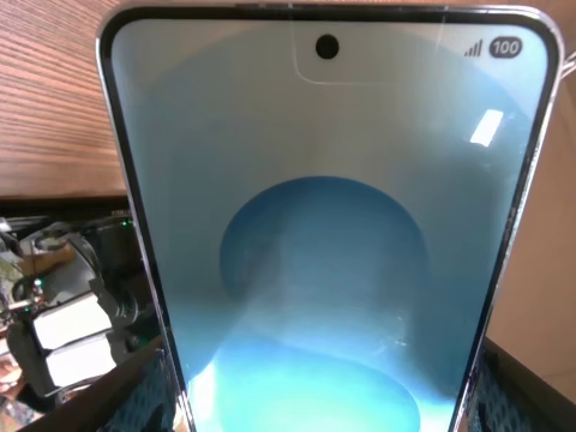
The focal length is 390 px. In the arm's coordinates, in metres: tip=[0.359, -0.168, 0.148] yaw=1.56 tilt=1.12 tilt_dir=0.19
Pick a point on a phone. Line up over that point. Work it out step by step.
Phone: at (329, 126)
Going straight down, the gripper lands at: (322, 354)
Gap right in the picture: about 0.020 m
Gap up in the picture: about 0.033 m
Picture right, in the arm's axes = (cos(yaw), sin(yaw)) = (cos(1.56), sin(1.56)) = (0.011, 1.000)
Picture up, in the arm's axes = (-sin(yaw), cos(yaw)) = (-1.000, 0.011)
Move = gap right * picture right + gap up * picture up = 0.020 * (0.011, 1.000) + 0.033 * (-1.000, 0.011) = (-0.033, 0.020) m
New position = tip + move = (0.359, -0.168) + (-0.033, 0.020) = (0.326, -0.148) m
Distance to move = sqrt((-0.033)^2 + 0.020^2) = 0.039 m
Lined up already (within 0.02 m)? 0.039 >= 0.02, so no
